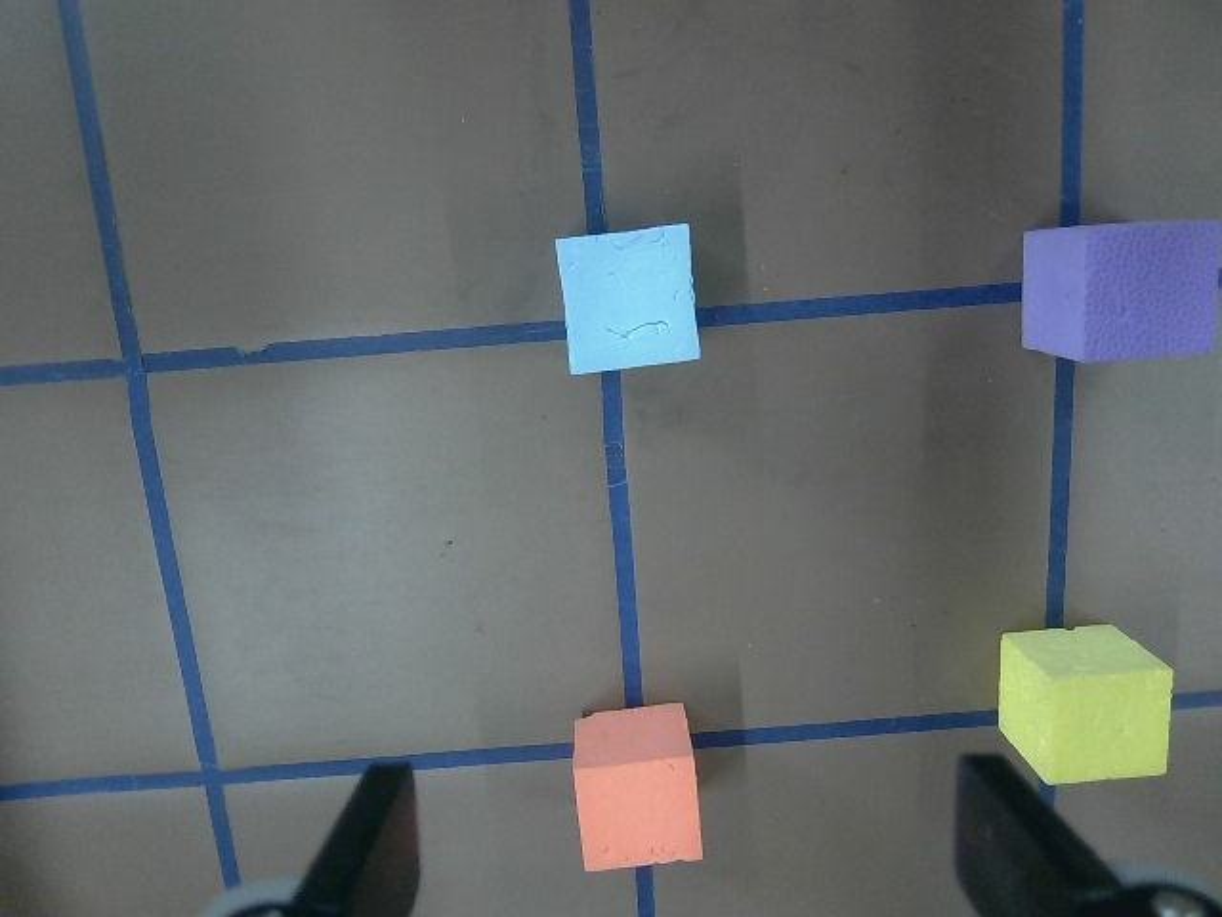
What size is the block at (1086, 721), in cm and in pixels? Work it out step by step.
Physical size ~ 8.1 cm
Edge pixels: (1080, 626), (1091, 780)
Size in pixels = sqrt((1091 - 1080)**2 + (780 - 626)**2) = 154 px
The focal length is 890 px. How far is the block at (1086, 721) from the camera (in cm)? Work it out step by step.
Distance = focal length * physical size / size in pixels = 890 * 8.1 / 154 = 46.8 cm
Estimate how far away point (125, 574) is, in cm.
48.3
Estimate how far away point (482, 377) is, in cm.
46.1
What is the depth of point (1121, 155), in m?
0.440
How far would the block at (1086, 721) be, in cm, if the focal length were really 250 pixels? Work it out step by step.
Distance = focal length * physical size / size in pixels = 250 * 8.1 / 154 = 13.1 cm
